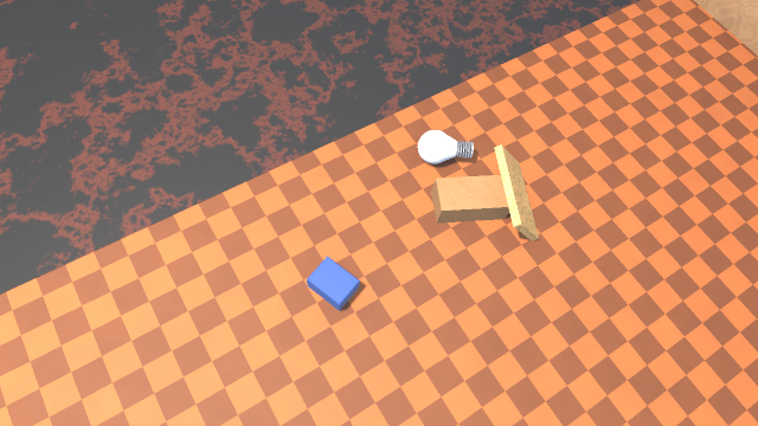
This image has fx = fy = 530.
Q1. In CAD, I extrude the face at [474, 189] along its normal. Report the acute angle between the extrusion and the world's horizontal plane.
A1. 90°

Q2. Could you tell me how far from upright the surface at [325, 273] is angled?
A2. 90°

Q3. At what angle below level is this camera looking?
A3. 63°

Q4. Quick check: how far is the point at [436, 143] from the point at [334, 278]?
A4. 25cm

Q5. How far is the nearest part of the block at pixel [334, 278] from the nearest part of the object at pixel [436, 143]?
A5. 22cm

